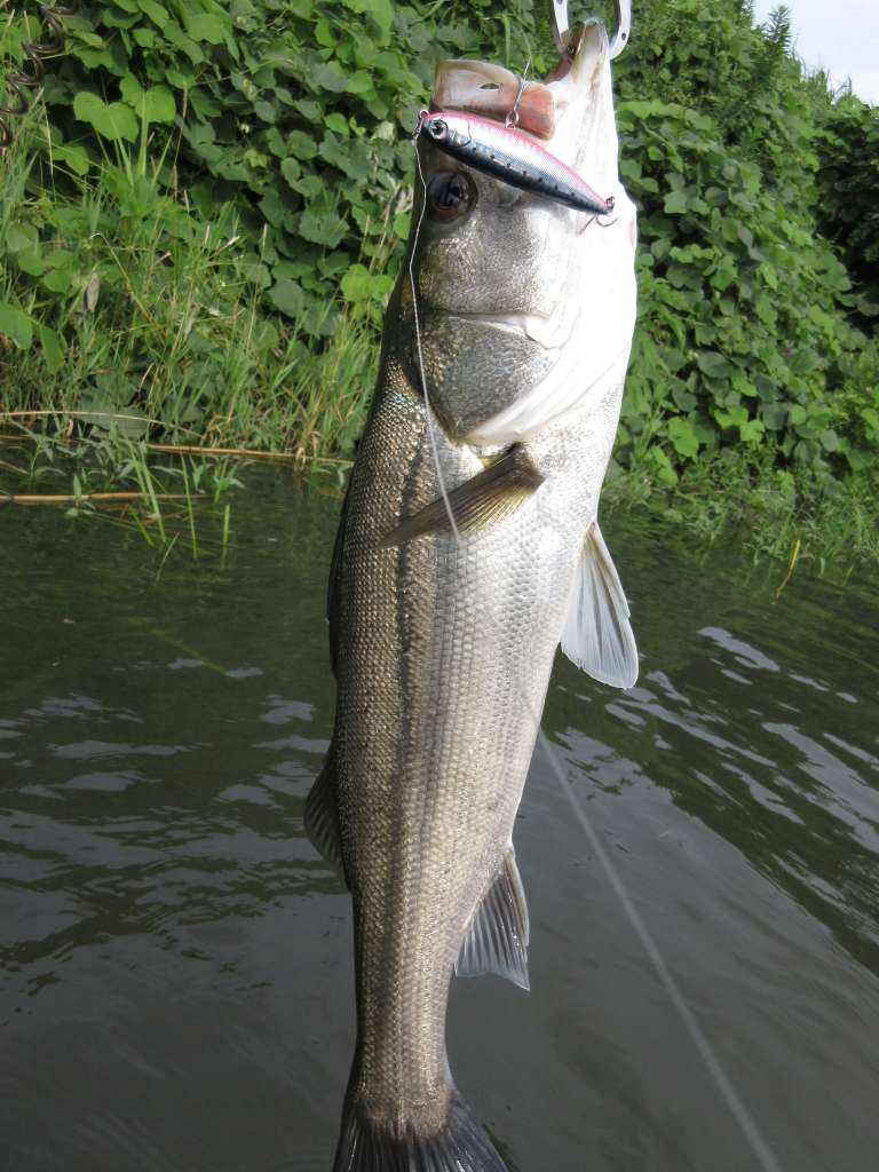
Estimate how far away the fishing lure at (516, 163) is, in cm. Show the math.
Endpoints: (419, 114), (614, 202)
Physical span ≈ 8.7 cm
Apparent span = √((614 - 419)² + (202 - 114)²) = 214 px
Focal length ≈ 1390 px
Distance from the camera = focal length × physical span / apparent span = 1390 × 8.7 / 214 = 56.5 cm
